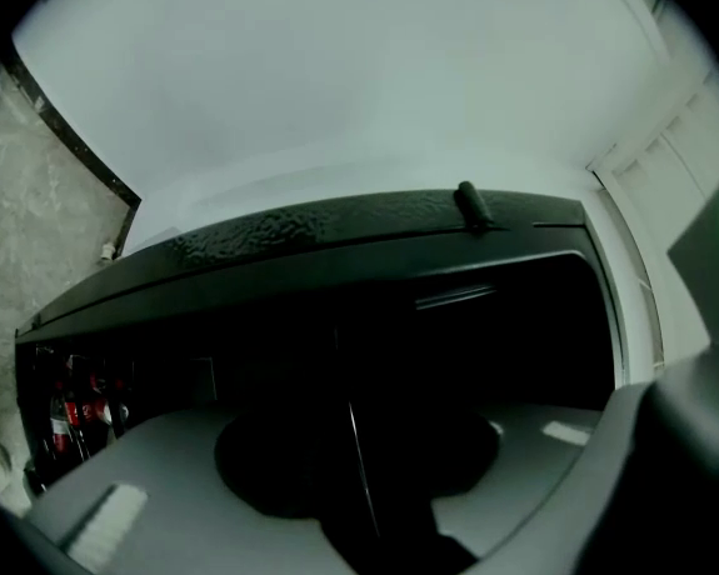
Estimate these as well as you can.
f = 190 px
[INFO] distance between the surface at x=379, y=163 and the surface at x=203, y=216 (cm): 61
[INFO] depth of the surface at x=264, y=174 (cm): 52
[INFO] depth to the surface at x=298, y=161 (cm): 53
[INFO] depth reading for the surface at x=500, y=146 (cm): 58
